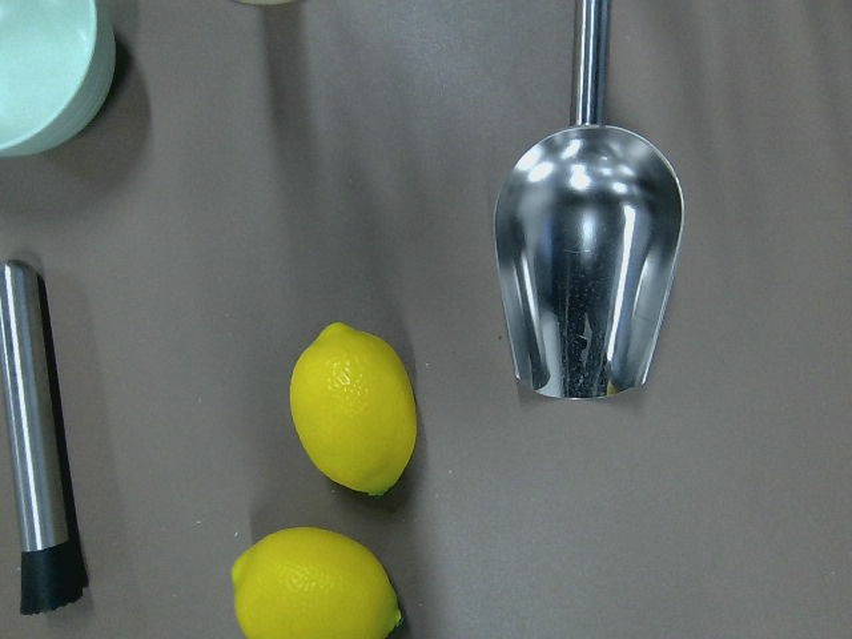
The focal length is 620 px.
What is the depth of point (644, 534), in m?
0.35
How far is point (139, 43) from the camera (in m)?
0.39
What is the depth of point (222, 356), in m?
0.37
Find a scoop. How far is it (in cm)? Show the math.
Pixel: (590, 203)
Opposite edges: (498, 199), (682, 199)
Size in pixels = 682 - 498 = 184 px
True size ≈ 9.4 cm
Depth = focal length · true size / size in pixels = 620 · 9.4 / 184 = 31.7 cm
